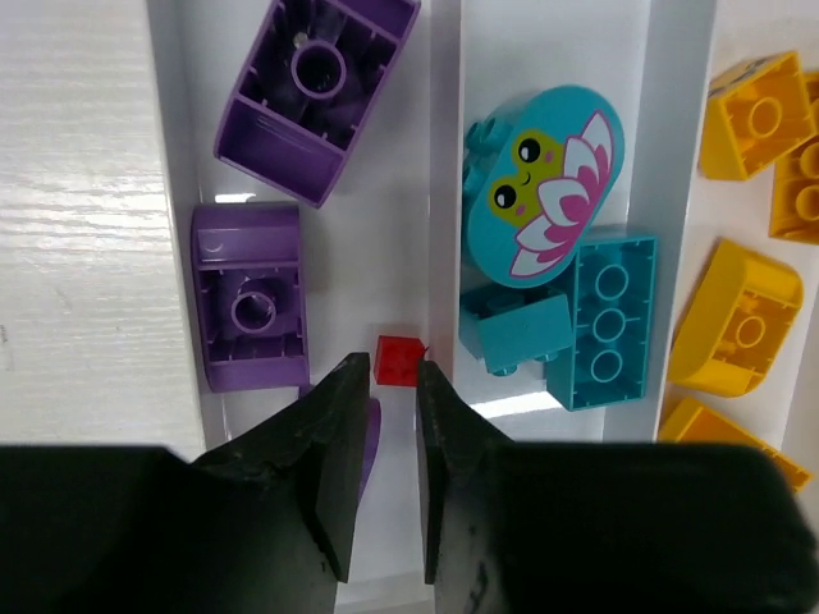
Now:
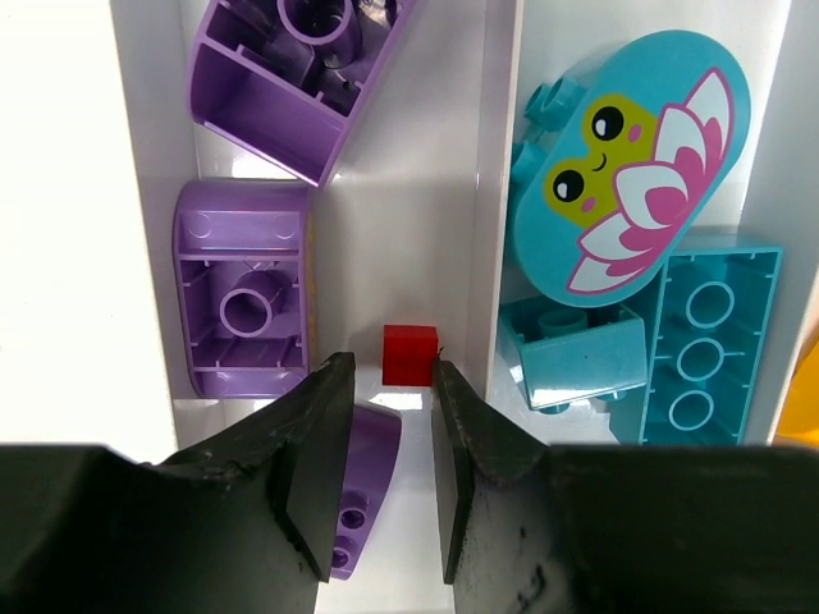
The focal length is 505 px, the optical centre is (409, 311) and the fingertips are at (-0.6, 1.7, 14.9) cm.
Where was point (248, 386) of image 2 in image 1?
[255, 377]
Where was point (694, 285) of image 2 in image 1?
[599, 268]
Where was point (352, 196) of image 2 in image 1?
[338, 215]
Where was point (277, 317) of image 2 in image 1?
[279, 315]
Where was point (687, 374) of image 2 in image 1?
[601, 337]
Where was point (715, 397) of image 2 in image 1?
[623, 354]
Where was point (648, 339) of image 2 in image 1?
[570, 310]
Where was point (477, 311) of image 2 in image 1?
[439, 302]
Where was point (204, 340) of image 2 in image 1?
[216, 339]
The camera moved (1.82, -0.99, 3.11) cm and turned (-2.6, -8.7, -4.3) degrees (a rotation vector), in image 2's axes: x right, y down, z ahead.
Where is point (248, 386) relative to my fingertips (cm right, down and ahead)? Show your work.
Match in image 1: (255, 377)
Lens distortion: small
Without the rotation = (255, 377) rotated by (2.6, 8.7, 4.3) degrees = (333, 344)
Disparity in x = 333 - 248 = 85 px
Pixels from centre = 333 - 409 = -76 px
Depth = (focal length * move right - pixels from centre * move ahead) / disparity = (505 * 1.82 - (-76) * 3.11) / 85 = (919.1 - (-236.36)) / 85 = 1155.46 / 85 = 13.6 cm
Right of the camera = (x - centre x) * depth / focal length = (248 - 409) * 13.6 / 505 = -4.3 cm
Down from the camera = (y - centre y) * depth / focal length = (386 - 311) * 13.6 / 505 = 2.0 cm
Offset = (right, down, depth) - fingertips = (-4.3, 2.0, 13.6) - (-0.6, 1.7, 14.9) = (-3.7, 0.3, -1.3) cm
Would the fingertips close on that exact spot? maybe
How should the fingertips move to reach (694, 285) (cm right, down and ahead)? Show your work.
Match in image 1: (599, 268)
Lens distortion: small
Without the rotation = (599, 268) rotated by (2.6, 8.7, 4.3) degrees = (698, 259)
Disparity in y = 259 - 285 = -26 px
Pixels from centre = 259 - 311 = -52 px
Depth = (focal length * move down - pixels from centre * move ahead) / disparity = (505 * (-0.99) - (-52) * 3.11) / (-26) = (-499.95 - (-161.72)) / (-26) = -338.23 / (-26) = 13.0 cm
Right of the camera = (x - centre x) * depth / focal length = (694 - 409) * 13.0 / 505 = 7.3 cm
Down from the camera = (y - centre y) * depth / focal length = (285 - 311) * 13.0 / 505 = -0.7 cm
Offset = (right, down, depth) - fingertips = (7.3, -0.7, 13.0) - (-0.6, 1.7, 14.9) = (7.9, -2.4, -1.9) cm
Would the fingertips close on that exact spot? no
